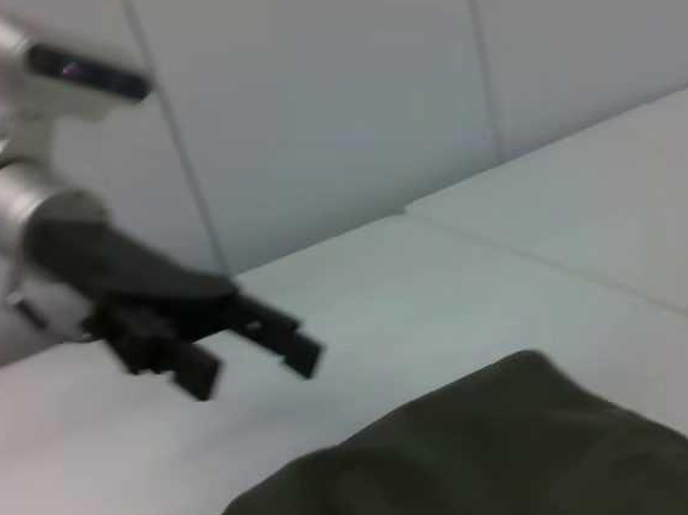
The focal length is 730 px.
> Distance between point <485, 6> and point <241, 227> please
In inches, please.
The distance is about 15.2 inches.
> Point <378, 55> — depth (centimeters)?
That's 82.4 centimeters.
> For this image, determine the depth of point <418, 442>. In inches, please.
17.2 inches or so.
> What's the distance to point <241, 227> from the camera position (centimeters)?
Its depth is about 80.0 centimeters.
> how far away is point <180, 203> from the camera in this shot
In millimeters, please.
Estimated at 761 millimeters.
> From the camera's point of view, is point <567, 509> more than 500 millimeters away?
no
